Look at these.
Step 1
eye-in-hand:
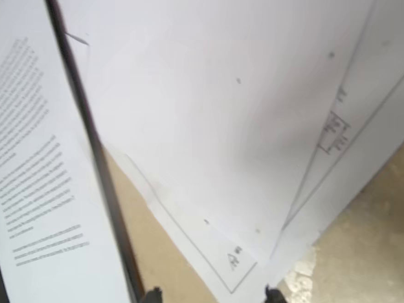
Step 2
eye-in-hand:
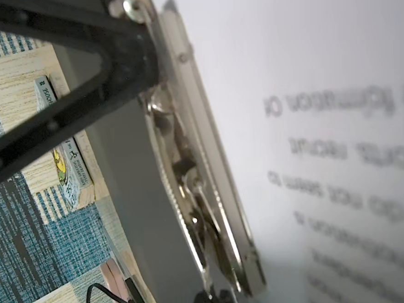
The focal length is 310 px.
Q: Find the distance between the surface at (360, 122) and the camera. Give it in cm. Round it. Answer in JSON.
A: {"estimate_cm": 4}
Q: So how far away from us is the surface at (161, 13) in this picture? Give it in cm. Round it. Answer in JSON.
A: {"estimate_cm": 8}
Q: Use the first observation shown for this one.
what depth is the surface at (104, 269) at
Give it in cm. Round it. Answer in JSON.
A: {"estimate_cm": 22}
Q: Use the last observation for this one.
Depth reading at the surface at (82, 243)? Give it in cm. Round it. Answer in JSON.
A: {"estimate_cm": 72}
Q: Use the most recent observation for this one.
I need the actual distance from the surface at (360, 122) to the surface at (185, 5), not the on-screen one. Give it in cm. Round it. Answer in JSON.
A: {"estimate_cm": 4}
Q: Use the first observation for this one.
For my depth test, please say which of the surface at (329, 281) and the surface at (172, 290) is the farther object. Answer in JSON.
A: {"estimate": "surface at (172, 290)"}
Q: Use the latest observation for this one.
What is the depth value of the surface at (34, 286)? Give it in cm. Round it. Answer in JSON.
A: {"estimate_cm": 69}
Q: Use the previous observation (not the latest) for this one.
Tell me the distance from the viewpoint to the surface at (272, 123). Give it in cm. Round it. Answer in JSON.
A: {"estimate_cm": 13}
